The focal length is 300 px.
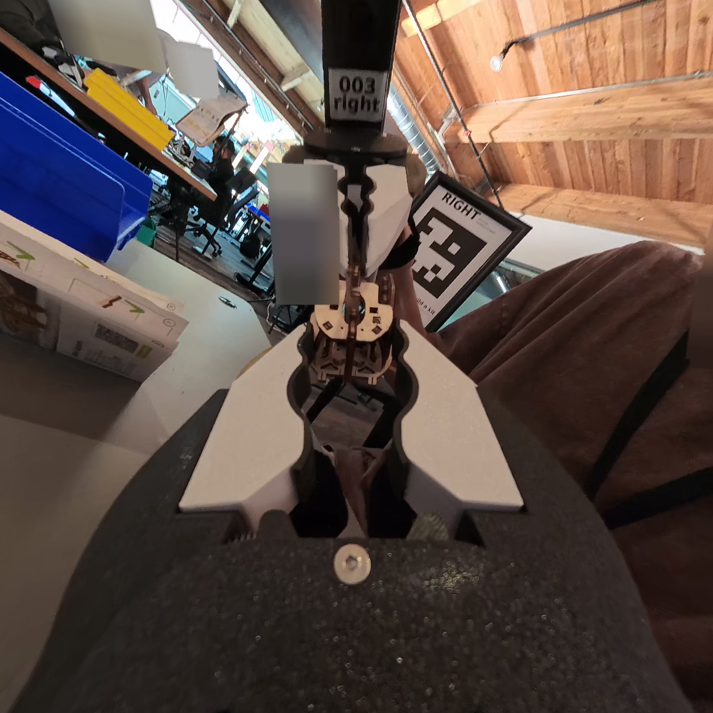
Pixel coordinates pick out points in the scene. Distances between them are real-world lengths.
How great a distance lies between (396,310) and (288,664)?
1.120 feet

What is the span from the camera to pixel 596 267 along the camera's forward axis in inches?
13.96

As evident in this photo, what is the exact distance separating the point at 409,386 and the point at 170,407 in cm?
21.3

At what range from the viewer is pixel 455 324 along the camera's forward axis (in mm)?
470

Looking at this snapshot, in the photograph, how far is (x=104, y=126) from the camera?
1.204m

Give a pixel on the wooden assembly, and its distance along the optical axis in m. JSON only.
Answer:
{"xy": [352, 335], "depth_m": 0.120}

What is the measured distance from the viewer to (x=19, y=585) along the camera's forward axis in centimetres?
11.0

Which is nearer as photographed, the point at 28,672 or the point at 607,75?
the point at 28,672

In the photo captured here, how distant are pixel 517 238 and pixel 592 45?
323.3 cm

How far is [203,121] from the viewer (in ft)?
6.592

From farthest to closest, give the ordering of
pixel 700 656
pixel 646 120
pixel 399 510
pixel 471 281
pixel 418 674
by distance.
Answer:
1. pixel 646 120
2. pixel 471 281
3. pixel 399 510
4. pixel 700 656
5. pixel 418 674

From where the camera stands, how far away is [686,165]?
2.611 m

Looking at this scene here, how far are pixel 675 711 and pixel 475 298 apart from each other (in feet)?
15.572

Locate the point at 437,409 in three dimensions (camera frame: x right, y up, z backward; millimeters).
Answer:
(23, -15, -86)

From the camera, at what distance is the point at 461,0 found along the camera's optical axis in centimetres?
234.7

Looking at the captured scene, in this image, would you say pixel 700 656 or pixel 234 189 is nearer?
pixel 700 656

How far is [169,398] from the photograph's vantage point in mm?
242

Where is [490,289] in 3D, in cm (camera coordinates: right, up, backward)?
(202.6, 101.2, -454.1)
